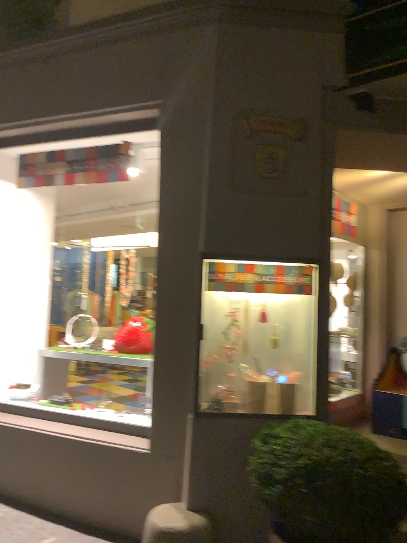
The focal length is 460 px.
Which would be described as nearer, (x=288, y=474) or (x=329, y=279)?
(x=288, y=474)

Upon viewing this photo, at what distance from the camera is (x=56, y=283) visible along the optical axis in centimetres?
451

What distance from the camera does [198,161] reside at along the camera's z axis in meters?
2.97

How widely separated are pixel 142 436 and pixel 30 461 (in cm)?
95

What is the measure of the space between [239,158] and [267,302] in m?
0.92

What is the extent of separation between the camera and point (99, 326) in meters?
4.27

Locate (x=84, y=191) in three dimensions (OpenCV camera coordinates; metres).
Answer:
(-1.02, -0.69, 3.90)

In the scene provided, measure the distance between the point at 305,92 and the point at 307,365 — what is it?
5.71 feet

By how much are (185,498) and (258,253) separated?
150 cm

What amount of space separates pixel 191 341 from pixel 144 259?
4.21 feet

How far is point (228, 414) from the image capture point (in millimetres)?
2722

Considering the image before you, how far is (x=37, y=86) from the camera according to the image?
3587 mm

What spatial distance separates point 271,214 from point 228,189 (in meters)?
0.31

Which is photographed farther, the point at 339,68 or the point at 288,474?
the point at 339,68

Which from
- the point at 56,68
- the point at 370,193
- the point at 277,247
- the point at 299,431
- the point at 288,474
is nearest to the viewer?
the point at 288,474

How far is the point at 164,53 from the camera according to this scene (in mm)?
3104

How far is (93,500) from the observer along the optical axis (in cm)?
316

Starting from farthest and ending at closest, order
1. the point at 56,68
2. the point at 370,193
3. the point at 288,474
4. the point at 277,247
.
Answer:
1. the point at 370,193
2. the point at 56,68
3. the point at 277,247
4. the point at 288,474

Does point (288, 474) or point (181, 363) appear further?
point (181, 363)

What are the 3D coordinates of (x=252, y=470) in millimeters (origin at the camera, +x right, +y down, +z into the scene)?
(247, 1013, 2340)

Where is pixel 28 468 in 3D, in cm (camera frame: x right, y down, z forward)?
(-129, 145, 339)

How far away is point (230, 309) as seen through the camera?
2.88 metres

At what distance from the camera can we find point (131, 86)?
321 centimetres
